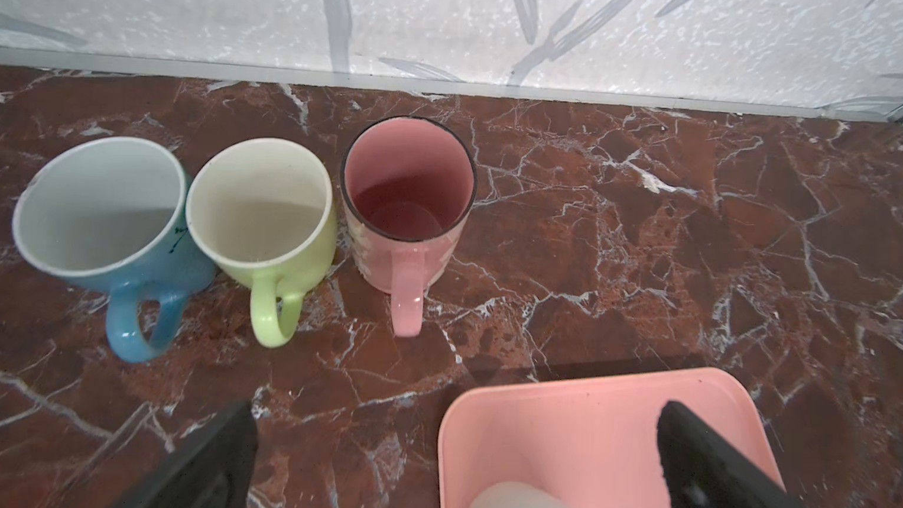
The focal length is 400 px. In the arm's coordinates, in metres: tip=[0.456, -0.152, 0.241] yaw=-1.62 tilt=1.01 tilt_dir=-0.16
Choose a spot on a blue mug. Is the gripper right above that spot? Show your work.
Blue mug: pixel (104, 215)
Where the gripper would land: (399, 444)
Gap right in the picture ≈ -0.207 m
Gap up in the picture ≈ 0.123 m
Picture right, in the arm's axes = (cos(yaw), sin(yaw)) = (cos(-1.62), sin(-1.62)) = (-0.049, -0.999)
Picture up, in the arm's axes = (-sin(yaw), cos(yaw)) = (0.999, -0.049)
Move = gap right · picture right + gap up · picture up = -0.207 · (-0.049, -0.999) + 0.123 · (0.999, -0.049) = (0.133, 0.201) m
New position = tip + move = (0.456, -0.152) + (0.133, 0.201) = (0.589, 0.049) m
Distance to move = √(0.133² + 0.201²) = 0.241 m
Lined up (within 0.02 m)? 0.241 ≥ 0.02, so no
